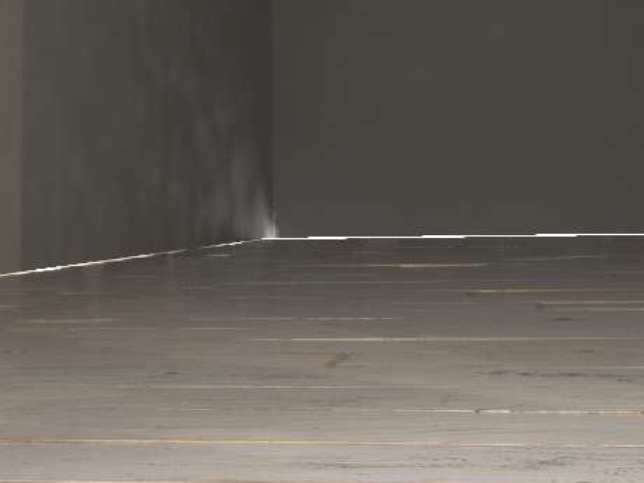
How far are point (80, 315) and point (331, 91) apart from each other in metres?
4.78

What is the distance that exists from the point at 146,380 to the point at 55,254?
9.07 ft

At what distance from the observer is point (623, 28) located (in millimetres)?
6688

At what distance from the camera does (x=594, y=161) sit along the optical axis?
22.1 feet

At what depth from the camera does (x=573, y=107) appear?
22.2 feet

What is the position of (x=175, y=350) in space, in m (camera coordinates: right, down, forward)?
(-0.20, 0.15, 1.80)

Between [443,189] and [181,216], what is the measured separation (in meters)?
1.94

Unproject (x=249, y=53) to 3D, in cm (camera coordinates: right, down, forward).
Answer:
(-39, -100, 660)

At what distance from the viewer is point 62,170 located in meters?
4.22

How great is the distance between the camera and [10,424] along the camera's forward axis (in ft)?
4.01

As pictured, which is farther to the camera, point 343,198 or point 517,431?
point 343,198

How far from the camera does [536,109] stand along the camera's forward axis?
6.80 m

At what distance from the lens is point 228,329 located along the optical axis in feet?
6.78

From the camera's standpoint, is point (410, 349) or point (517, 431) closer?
point (517, 431)

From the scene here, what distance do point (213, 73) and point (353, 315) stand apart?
3.84m

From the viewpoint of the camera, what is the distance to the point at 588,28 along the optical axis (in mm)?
6727

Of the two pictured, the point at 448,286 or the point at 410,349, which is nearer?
the point at 410,349

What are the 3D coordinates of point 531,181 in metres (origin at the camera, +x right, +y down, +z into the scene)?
(1.16, -0.33, 6.82)

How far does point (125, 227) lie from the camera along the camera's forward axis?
481cm

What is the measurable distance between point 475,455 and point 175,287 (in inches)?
84.2

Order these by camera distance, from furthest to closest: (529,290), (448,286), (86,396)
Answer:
(448,286) → (529,290) → (86,396)

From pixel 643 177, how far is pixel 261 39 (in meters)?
2.24

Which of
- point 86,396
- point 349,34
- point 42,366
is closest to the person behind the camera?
point 86,396
